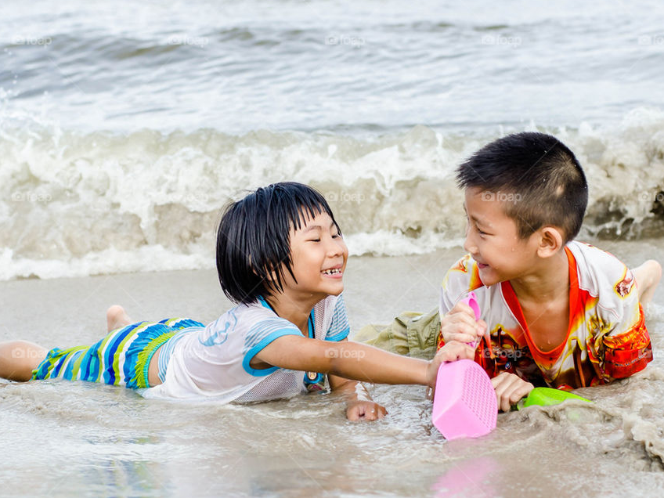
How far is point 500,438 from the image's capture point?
244cm

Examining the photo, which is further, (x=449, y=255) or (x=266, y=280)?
(x=449, y=255)

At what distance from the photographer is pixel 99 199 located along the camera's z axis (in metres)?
5.65

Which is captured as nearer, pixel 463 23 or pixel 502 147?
pixel 502 147

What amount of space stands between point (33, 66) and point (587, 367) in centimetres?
642

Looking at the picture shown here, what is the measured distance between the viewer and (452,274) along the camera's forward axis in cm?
299

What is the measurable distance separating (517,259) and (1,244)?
3.86 meters

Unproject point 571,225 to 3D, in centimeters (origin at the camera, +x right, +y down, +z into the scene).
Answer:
(83, -8, 277)

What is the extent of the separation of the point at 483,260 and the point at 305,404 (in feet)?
2.80

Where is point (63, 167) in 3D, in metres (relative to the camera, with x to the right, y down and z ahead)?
(-1.97, -0.60, 5.88)

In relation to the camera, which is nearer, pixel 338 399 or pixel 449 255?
pixel 338 399

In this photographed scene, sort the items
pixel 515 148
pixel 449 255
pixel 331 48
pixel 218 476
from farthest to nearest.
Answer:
pixel 331 48 → pixel 449 255 → pixel 515 148 → pixel 218 476

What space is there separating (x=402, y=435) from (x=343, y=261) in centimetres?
66

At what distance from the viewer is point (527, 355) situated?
3022mm

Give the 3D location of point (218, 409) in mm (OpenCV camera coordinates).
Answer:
(-401, 571, 2838)

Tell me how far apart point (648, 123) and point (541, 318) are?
11.1ft

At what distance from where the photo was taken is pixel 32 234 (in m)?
5.37

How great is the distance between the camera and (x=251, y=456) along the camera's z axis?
94.4 inches

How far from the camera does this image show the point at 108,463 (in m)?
2.33

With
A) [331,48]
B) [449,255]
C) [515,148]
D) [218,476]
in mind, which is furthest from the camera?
[331,48]

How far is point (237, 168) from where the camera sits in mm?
5745

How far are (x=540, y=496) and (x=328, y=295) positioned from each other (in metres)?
1.16

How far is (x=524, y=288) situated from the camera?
9.56ft
